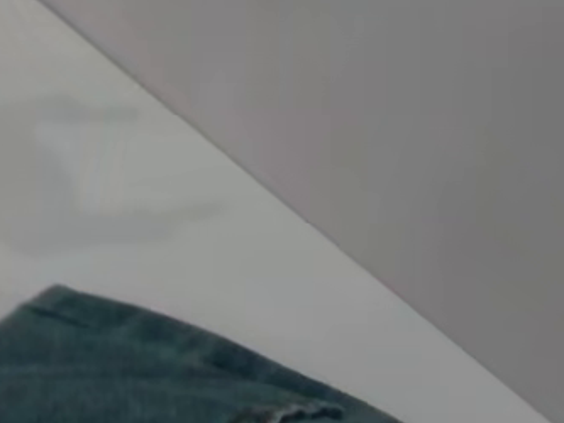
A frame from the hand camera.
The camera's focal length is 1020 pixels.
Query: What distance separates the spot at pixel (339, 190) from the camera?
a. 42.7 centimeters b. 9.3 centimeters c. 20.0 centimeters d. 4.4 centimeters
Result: a.
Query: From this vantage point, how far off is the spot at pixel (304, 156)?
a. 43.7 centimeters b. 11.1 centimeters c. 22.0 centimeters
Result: a.
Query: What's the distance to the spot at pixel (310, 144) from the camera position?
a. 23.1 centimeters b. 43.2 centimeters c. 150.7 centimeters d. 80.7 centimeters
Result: b.
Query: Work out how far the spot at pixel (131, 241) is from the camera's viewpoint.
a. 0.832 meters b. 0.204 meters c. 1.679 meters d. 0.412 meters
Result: d.
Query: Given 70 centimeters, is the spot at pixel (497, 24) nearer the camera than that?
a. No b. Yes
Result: b.
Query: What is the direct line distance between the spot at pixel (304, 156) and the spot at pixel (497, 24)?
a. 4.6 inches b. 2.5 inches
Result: a.
